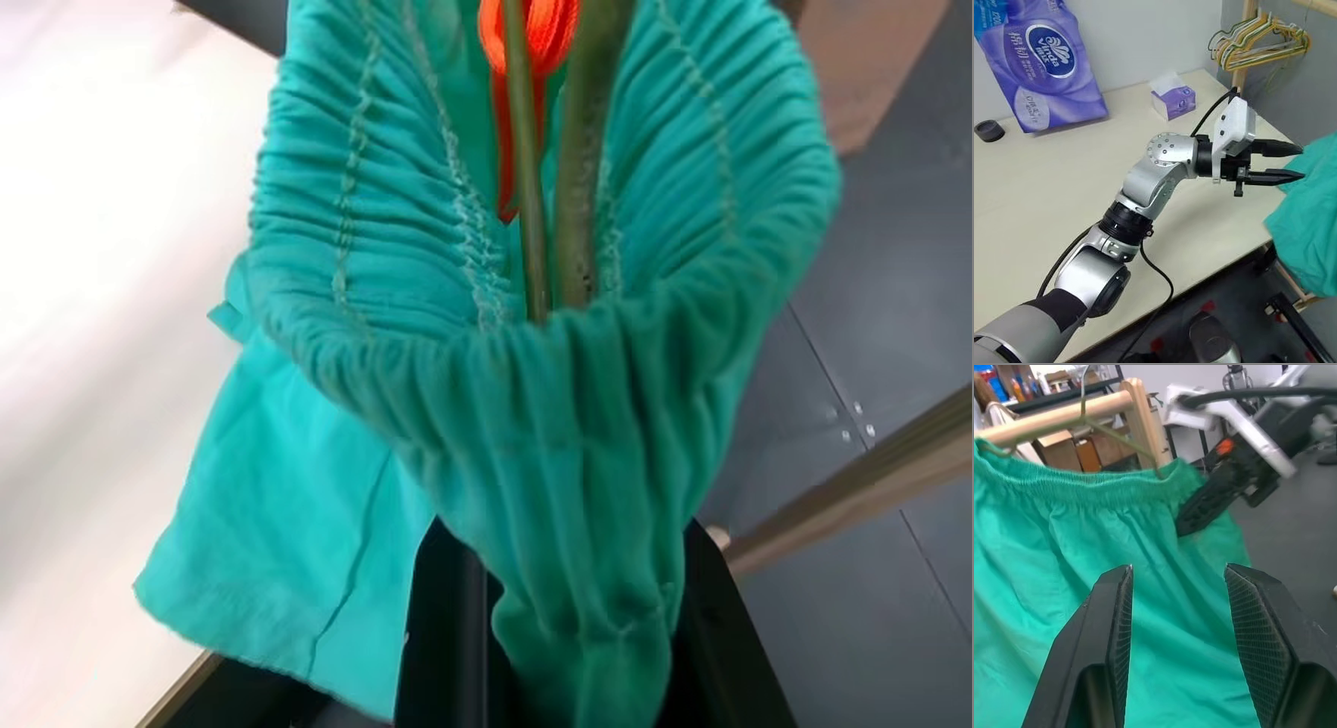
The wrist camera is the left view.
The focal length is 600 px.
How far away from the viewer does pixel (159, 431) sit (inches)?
Its depth is about 11.5 in.

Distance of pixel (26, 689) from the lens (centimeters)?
That's 24.7 cm.

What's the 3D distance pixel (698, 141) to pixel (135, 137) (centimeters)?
Around 42.7 cm.

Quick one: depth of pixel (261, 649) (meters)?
It's about 0.216 m away.

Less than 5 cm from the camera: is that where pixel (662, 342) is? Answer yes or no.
no

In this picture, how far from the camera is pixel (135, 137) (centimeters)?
Looks like 39.7 cm.

